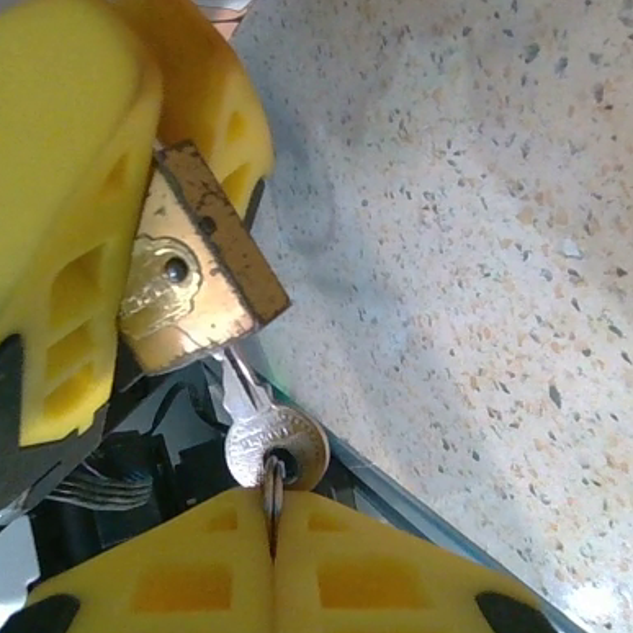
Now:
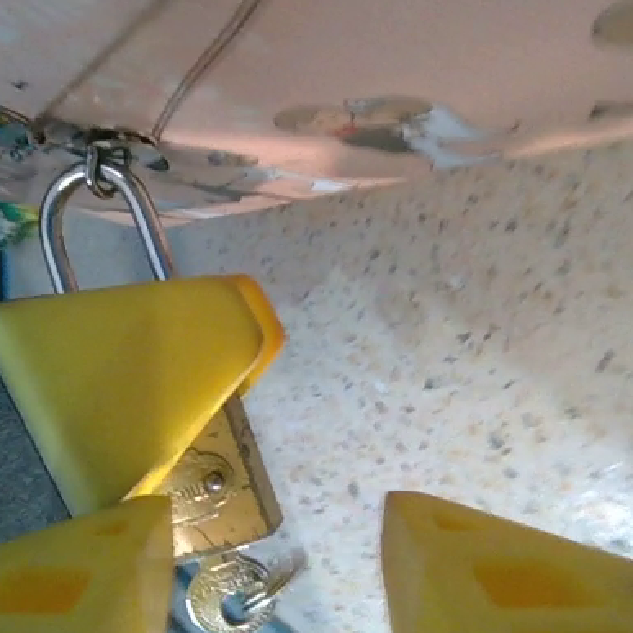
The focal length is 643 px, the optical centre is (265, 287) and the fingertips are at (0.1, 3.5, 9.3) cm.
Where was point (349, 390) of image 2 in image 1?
[527, 259]
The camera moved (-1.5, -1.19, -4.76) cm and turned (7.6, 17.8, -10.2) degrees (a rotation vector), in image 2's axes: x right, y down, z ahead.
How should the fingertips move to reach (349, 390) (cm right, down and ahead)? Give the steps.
Same point in image 1: (527, 259)
Lens distortion: small
Without the rotation = (527, 259) rotated by (-7.6, -17.8, 10.2) degrees = (309, 370)
Disparity in x = 309 − 349 = -40 px
Pixels from centre = 309 − 265 = 44 px
Depth = (focal length × move right − pixels from centre × move ahead) / disparity = (643 × (-1.5) − 44 × (-4.76)) / (-40) = (-964.5 − (-209.44)) / (-40) = -755.06 / (-40) = 18.9 cm
Right of the camera = (x − centre x) × depth / focal length = (349 − 265) × 18.9 / 643 = 2.5 cm
Down from the camera = (y − centre y) × depth / focal length = (390 − 287) × 18.9 / 643 = 3.0 cm
From the fingertips = (right, down, depth) − fingertips = (2.5, 3.0, 18.9) − (0.1, 3.5, 9.3) = (2.4, -0.5, 9.6) cm
Would the fingertips close on that exact spot? no
